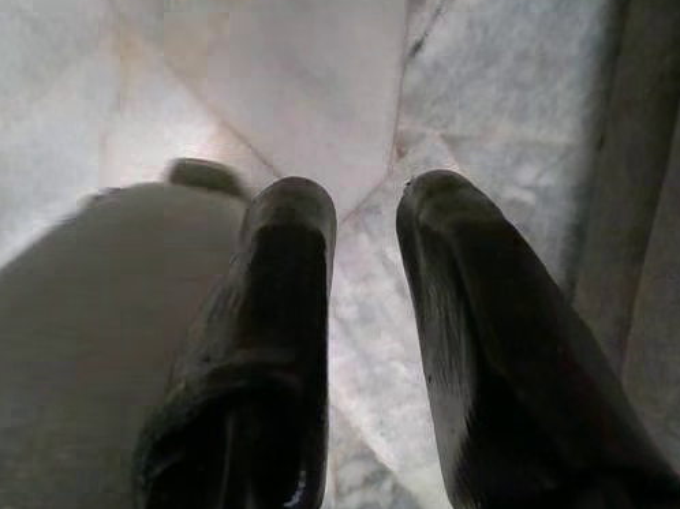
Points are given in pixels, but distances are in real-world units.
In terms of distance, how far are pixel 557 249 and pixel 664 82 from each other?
25.1cm

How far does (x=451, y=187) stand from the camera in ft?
0.286

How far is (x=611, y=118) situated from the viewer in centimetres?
57.7

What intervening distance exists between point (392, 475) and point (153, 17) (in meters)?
0.620

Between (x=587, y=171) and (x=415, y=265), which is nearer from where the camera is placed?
(x=415, y=265)

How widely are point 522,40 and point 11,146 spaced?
577mm

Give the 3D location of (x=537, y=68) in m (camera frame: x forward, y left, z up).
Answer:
(0.647, -0.235, 0.221)

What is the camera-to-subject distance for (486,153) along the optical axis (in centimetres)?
65.2

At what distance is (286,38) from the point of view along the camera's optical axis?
1.958 ft

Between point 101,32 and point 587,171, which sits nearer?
point 101,32

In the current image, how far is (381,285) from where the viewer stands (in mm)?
665

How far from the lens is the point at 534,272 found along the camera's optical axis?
69 millimetres

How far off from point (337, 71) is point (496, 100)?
0.192 metres

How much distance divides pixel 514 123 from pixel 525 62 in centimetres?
7.2

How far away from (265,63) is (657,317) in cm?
45.1

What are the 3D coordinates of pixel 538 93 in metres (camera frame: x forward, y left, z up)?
(0.652, -0.238, 0.193)

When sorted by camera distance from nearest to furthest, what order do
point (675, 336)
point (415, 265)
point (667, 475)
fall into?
point (667, 475), point (415, 265), point (675, 336)

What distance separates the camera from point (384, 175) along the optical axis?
636 mm

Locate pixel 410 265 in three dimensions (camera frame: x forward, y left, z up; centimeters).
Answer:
(9.3, -1.2, -0.2)

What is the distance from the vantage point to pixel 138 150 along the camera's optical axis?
0.580m

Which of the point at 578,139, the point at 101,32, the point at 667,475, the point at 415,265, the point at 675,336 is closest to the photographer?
the point at 667,475

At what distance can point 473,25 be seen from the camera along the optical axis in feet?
2.066

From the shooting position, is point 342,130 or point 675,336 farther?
point 342,130
